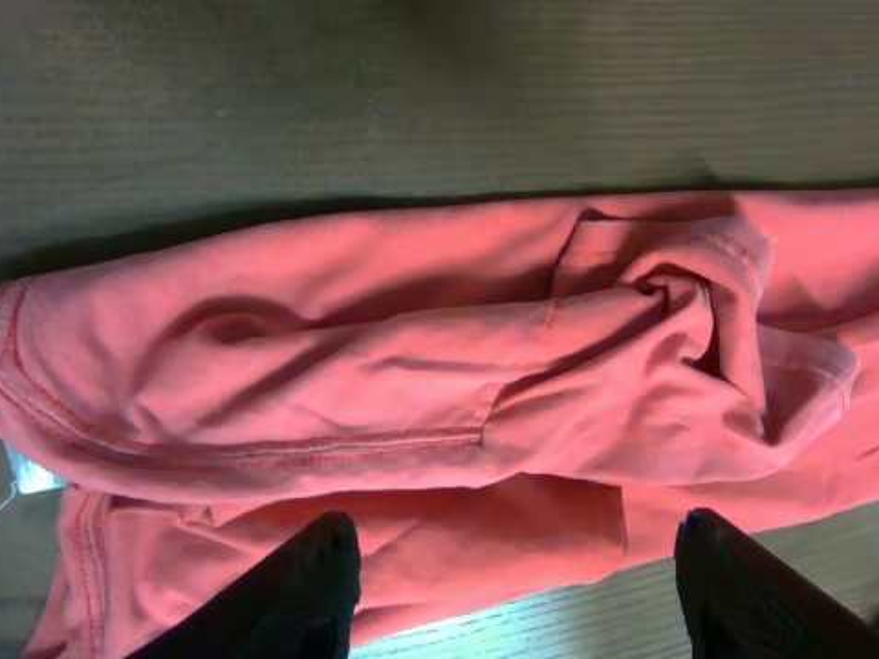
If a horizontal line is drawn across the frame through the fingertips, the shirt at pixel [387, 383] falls above it.
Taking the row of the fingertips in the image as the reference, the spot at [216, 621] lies below it.
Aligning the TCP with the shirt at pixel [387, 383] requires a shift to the left.
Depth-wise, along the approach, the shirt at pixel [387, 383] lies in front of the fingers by 10 centimetres.
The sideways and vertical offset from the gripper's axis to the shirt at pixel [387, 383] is 4 centimetres left and 3 centimetres down.
